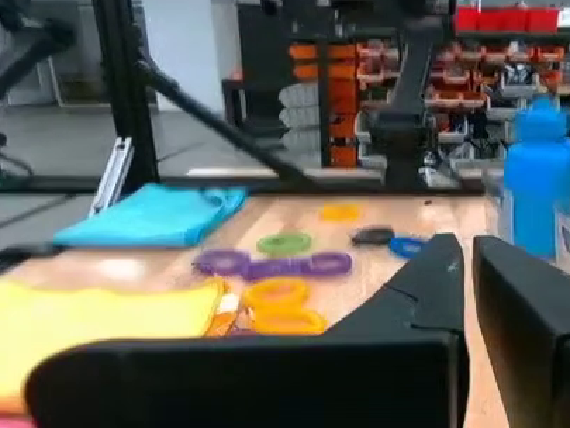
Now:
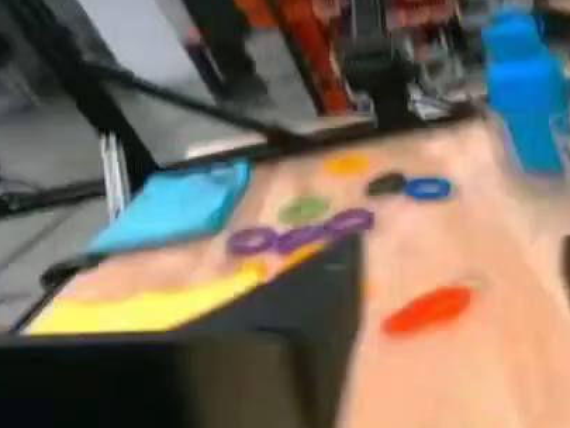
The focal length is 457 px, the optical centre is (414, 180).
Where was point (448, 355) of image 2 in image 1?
hidden
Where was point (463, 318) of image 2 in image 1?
hidden
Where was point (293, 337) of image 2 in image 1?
on the gripper
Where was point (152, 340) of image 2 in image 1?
on the gripper
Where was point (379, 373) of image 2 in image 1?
hidden
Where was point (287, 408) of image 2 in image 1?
on the gripper
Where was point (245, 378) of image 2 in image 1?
on the gripper
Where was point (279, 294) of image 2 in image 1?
on the gripper
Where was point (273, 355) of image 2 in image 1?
on the gripper
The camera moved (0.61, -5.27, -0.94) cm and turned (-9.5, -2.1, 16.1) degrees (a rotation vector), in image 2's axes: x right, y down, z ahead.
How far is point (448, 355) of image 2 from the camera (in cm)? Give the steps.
Match in image 1: hidden, so can't triangulate
Depth ≈ 34.1 cm
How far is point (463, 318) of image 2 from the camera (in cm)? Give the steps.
Match in image 1: hidden, so can't triangulate
Depth ≈ 37.2 cm
